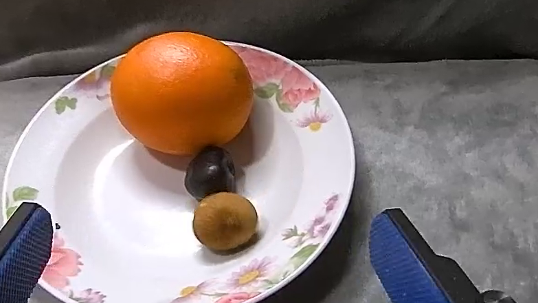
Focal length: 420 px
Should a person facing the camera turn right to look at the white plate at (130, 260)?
yes
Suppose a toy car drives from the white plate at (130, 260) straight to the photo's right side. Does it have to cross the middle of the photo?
yes
